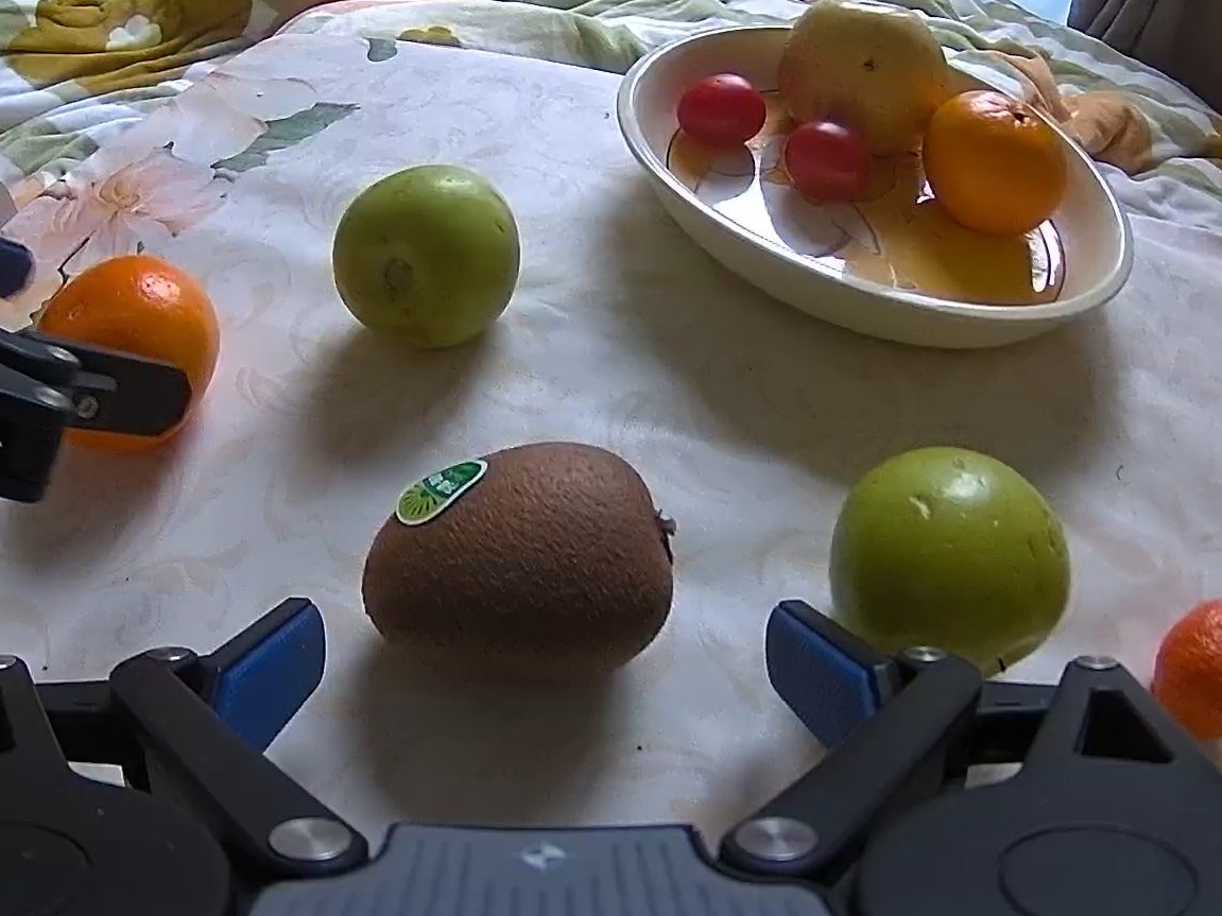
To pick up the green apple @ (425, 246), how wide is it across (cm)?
about 5.1 centimetres
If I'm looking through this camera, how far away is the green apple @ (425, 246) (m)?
about 0.200 metres
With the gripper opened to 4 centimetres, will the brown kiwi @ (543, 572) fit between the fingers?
nope
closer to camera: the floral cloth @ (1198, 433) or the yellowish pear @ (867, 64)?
the floral cloth
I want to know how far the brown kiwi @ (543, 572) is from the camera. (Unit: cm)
about 14.2 centimetres
